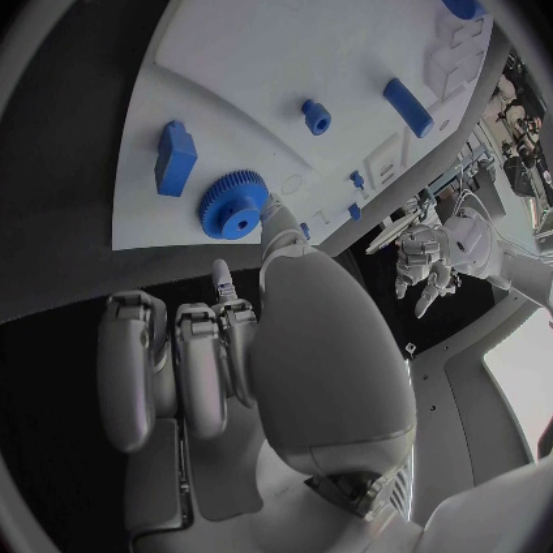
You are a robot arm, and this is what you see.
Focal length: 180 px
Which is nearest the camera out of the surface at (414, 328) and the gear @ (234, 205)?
The gear @ (234, 205).
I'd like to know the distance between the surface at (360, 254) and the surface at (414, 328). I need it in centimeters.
146.9 cm.
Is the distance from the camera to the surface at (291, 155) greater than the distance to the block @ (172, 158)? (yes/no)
Yes.
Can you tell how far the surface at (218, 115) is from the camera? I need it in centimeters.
7.6 cm.
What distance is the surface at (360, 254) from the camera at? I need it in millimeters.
2857 mm.
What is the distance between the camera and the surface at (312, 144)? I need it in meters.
0.120 m.
